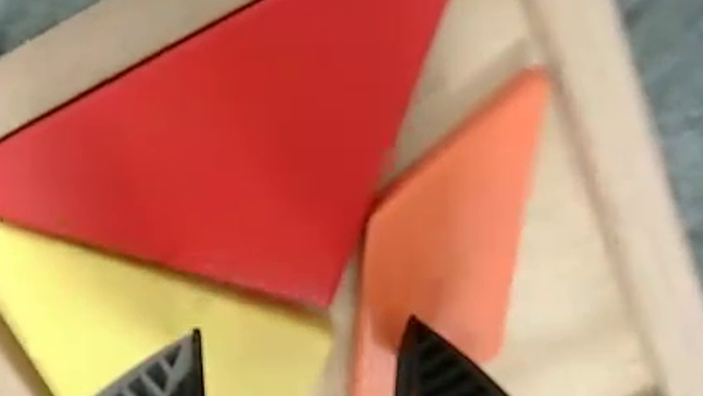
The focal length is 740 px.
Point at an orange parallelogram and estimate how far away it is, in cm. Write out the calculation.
Position in the image: (455, 244)
Edges: (361, 251), (513, 277)
Size in pixels = sqrt((513 - 361)^2 + (277 - 251)^2) = 154 px
Physical size: about 2.8 cm
Distance from the camera = focal length * physical size / size in pixels = 740 * 2.8 / 154 = 13.5 cm
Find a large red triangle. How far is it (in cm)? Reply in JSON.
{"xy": [242, 138], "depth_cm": 11.6}
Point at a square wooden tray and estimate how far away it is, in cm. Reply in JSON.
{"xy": [625, 87], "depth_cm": 11.6}
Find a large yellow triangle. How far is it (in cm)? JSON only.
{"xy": [247, 391], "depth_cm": 13.3}
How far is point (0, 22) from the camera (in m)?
0.116
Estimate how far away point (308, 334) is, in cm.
12.8
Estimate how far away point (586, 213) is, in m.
0.129
